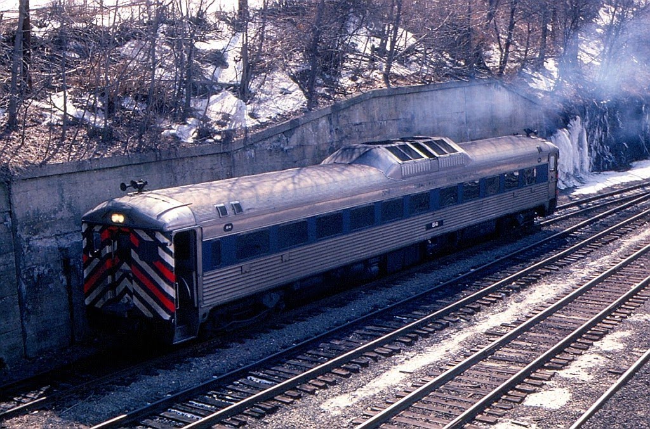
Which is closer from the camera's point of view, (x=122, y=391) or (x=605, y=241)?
(x=122, y=391)

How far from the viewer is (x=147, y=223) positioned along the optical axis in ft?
37.9

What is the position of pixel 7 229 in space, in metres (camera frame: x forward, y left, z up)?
(12.34, 5.31, -0.25)

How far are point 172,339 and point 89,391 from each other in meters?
1.57

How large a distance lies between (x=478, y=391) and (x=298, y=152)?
10.3 meters

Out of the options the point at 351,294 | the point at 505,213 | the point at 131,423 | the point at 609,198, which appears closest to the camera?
the point at 131,423

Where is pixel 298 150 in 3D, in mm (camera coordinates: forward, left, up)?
(19391, 691, 1683)

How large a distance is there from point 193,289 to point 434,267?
7.37 m

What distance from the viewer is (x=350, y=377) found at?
1116 centimetres

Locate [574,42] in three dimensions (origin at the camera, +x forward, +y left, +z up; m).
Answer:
(37.41, -12.62, 8.71)

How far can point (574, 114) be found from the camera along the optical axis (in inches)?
1296

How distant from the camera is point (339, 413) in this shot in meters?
9.88

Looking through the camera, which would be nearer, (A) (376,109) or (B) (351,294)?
(B) (351,294)

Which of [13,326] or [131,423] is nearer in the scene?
[131,423]

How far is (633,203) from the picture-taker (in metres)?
25.4

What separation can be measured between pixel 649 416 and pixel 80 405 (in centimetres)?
764

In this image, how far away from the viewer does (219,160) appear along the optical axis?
16641mm

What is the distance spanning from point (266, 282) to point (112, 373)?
310 cm

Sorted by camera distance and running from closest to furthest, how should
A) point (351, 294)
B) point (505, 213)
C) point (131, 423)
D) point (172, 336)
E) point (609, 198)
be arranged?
point (131, 423), point (172, 336), point (351, 294), point (505, 213), point (609, 198)

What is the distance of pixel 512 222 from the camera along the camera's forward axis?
21.0 m

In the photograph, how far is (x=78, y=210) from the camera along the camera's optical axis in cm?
1348

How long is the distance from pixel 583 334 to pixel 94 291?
8.36 meters

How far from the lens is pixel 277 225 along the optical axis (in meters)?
13.3
